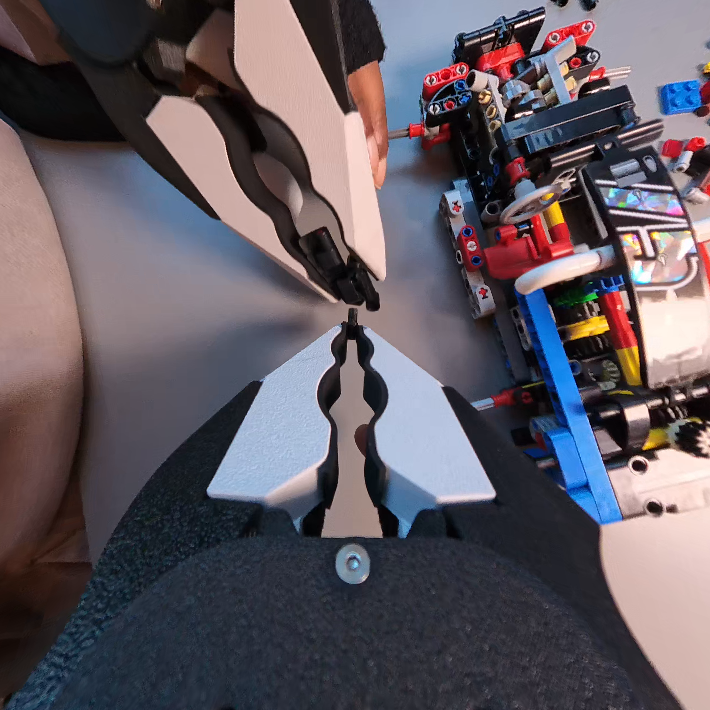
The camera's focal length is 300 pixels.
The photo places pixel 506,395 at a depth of 15.1 cm.
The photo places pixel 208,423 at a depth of 8.0 cm.
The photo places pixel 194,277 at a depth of 19.0 cm.
